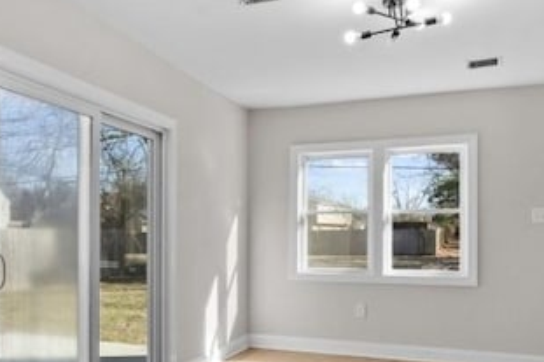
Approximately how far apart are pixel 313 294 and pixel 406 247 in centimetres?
105

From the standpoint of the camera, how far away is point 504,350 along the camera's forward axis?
5276 mm

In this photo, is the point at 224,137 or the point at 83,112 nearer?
the point at 83,112

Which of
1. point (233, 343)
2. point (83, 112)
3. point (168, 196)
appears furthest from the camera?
point (233, 343)

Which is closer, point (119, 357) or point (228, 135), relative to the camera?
point (119, 357)

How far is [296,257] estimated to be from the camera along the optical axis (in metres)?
5.95

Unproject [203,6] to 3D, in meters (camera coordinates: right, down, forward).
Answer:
(-0.43, -1.04, 3.50)

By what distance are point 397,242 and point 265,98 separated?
197 centimetres

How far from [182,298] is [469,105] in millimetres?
3258

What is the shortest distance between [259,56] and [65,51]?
5.36 feet

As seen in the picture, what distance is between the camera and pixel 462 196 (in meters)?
5.58

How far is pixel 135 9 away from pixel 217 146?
2.05 m

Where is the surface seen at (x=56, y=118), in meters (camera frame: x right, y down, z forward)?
(-1.28, -0.37, 3.25)

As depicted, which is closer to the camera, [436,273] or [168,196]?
[168,196]

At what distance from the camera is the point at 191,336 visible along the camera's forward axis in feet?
15.2

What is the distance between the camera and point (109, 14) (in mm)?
3558

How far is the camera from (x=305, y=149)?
606cm

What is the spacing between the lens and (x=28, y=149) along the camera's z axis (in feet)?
9.81

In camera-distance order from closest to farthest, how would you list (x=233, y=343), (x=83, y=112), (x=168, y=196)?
1. (x=83, y=112)
2. (x=168, y=196)
3. (x=233, y=343)

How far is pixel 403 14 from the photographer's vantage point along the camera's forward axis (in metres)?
3.57

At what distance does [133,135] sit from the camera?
415 cm

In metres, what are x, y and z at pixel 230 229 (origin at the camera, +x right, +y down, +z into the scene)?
(-0.44, 0.50, 5.61)

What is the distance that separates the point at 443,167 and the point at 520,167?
2.16 ft
